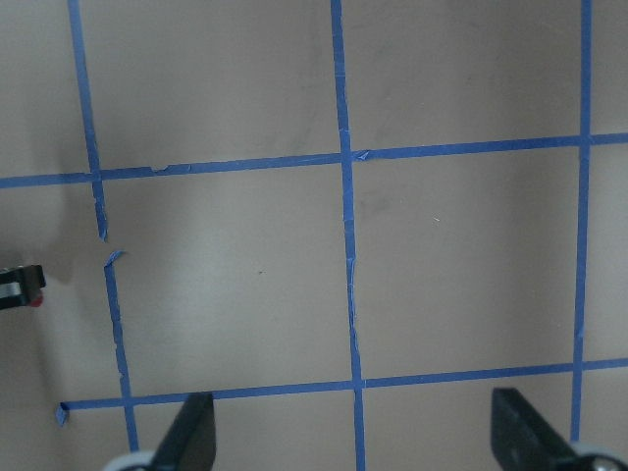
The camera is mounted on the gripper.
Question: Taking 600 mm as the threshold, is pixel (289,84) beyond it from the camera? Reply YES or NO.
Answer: NO.

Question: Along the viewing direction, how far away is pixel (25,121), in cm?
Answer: 43.0 cm from the camera.

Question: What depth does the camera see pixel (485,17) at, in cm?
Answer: Maybe 42.4 cm.

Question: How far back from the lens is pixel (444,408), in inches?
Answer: Estimated at 19.6 in.

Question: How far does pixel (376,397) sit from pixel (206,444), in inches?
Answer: Best guess: 15.2 in.

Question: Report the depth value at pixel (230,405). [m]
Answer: Around 0.490 m.

